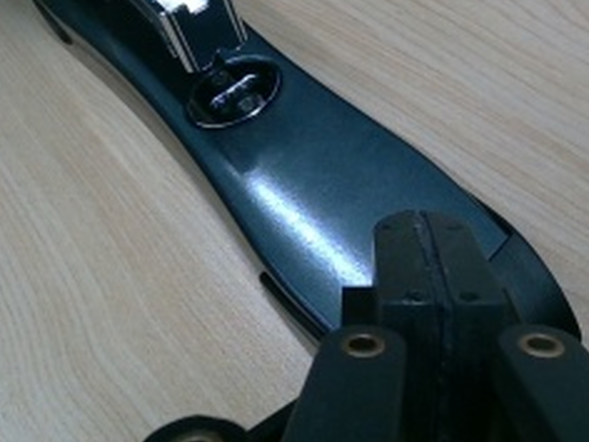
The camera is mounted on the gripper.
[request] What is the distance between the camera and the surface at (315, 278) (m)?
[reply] 0.119m
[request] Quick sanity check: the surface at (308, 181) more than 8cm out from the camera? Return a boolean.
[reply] true
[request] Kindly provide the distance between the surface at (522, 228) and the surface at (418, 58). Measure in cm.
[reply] 6.8cm
